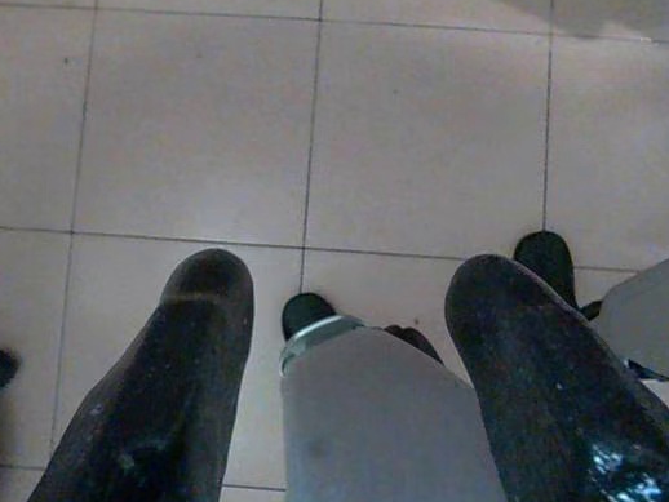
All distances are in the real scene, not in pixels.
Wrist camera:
Q: Now find how far the spot at pixel (173, 180) is from the spot at pixel (277, 50).
A: 0.20 meters.
Q: Now find how far the spot at pixel (66, 118) is from the spot at pixel (359, 261).
A: 0.40 meters.
Q: Now find how far the spot at pixel (410, 178) is from the spot at pixel (151, 204).
A: 0.31 meters.
Q: From the camera, how far is the spot at pixel (359, 261)?
A: 0.63 meters.
Q: the depth at the spot at pixel (510, 61)?
A: 0.64 meters.
